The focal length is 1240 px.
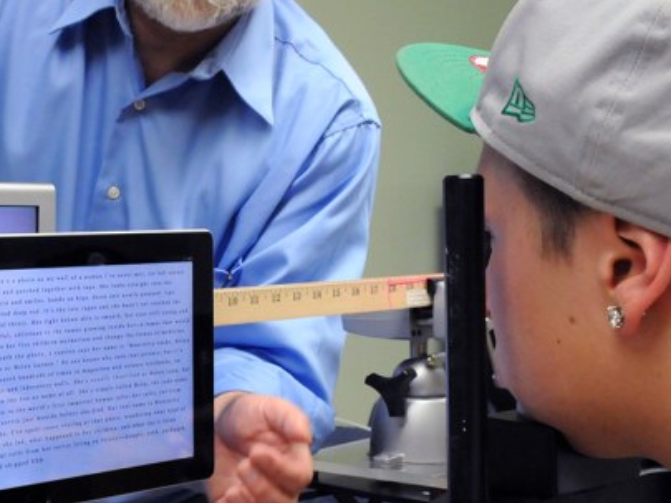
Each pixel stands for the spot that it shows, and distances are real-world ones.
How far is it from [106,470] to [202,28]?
2.46ft

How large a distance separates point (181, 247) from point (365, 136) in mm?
655

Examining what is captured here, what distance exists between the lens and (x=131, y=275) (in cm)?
99

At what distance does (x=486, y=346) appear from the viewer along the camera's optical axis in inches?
31.4

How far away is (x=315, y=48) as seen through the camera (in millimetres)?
1713

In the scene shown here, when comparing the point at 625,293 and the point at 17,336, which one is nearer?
the point at 625,293

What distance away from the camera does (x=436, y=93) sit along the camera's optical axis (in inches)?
35.1

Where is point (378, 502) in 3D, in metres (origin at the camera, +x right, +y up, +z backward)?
(0.04, -0.23, -1.15)

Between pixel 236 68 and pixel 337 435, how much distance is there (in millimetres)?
783

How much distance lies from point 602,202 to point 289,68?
97 centimetres

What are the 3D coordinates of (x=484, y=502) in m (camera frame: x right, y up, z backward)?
(0.10, -0.16, -0.80)

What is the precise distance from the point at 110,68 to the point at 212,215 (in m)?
0.23

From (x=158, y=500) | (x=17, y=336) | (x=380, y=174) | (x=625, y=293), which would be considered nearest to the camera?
(x=625, y=293)

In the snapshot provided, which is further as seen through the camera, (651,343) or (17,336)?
(17,336)

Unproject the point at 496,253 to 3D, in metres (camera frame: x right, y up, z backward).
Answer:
(0.10, 0.00, -0.81)

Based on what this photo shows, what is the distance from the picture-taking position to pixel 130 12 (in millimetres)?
1594

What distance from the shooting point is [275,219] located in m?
1.54

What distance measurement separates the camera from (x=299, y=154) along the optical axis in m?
1.56

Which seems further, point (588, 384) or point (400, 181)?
point (400, 181)

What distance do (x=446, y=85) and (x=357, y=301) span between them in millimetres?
394

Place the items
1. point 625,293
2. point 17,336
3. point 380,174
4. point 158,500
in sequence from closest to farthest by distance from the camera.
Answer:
point 625,293 < point 17,336 < point 158,500 < point 380,174

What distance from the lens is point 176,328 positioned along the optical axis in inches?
40.4

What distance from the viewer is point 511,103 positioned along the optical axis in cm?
76
